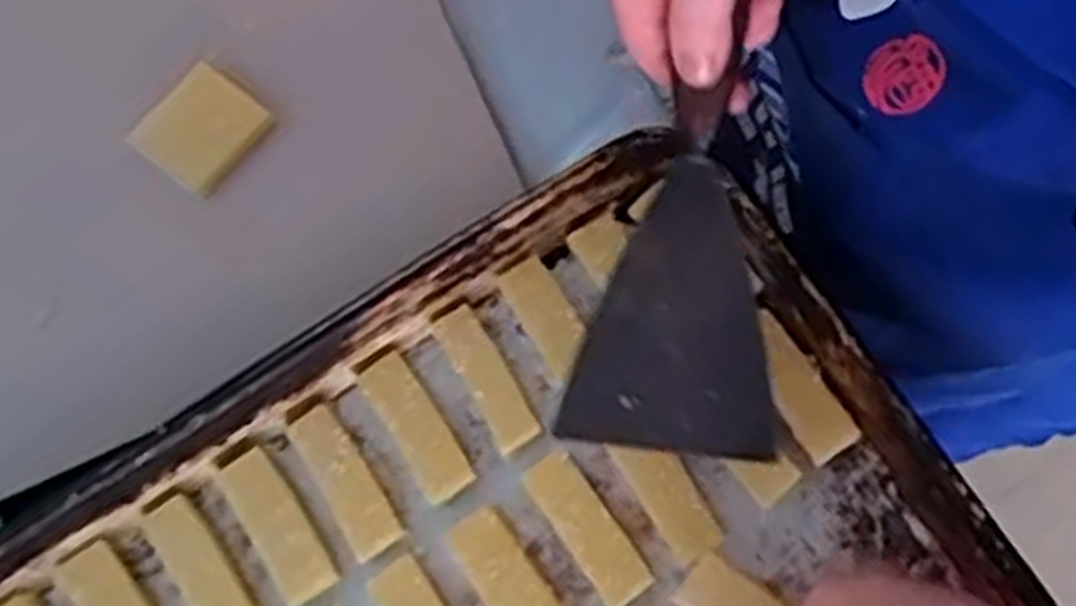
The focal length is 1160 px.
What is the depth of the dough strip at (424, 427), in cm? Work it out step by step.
Edge pixels: (375, 359), (456, 493)
Actual size ≈ 7.2 cm
Apparent size = √((456 - 375)² + (493 - 359)²) = 157 px
Distance from the camera = focal length · actual size / apparent size = 1160 · 7.2 / 157 = 53.2 cm
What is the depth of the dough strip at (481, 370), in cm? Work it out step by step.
Edge pixels: (450, 313), (525, 444)
Actual size ≈ 7.0 cm
Apparent size = √((525 - 450)² + (444 - 313)²) = 151 px
Distance from the camera = focal length · actual size / apparent size = 1160 · 7.0 / 151 = 53.8 cm
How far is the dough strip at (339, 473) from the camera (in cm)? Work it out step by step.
Edge pixels: (306, 411), (384, 551)
Actual size ≈ 7.2 cm
Apparent size = √((384 - 306)² + (551 - 411)²) = 160 px
Distance from the camera = focal length · actual size / apparent size = 1160 · 7.2 / 160 = 52.2 cm
